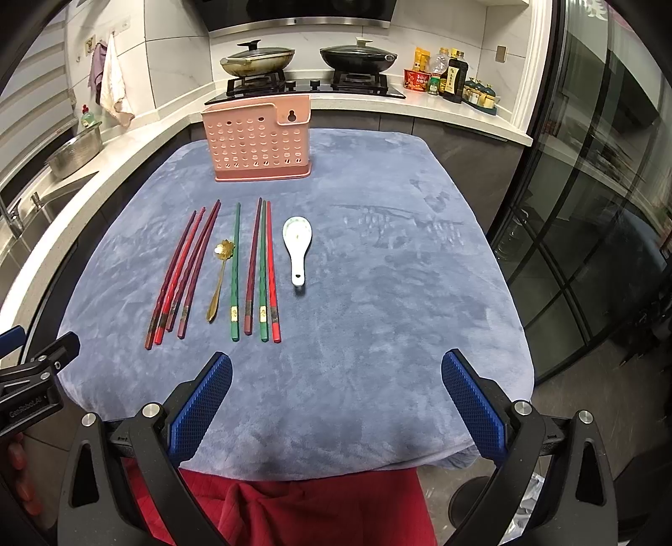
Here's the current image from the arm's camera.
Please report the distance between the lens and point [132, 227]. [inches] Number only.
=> 14.4
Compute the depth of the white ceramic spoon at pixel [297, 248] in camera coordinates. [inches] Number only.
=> 12.7
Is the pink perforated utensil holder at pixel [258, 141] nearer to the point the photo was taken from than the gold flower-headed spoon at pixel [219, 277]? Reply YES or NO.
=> NO
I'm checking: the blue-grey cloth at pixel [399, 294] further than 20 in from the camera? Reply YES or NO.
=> NO
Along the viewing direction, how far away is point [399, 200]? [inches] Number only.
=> 16.1
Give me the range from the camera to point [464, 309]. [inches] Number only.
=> 11.1
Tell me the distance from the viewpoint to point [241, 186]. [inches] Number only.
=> 16.8
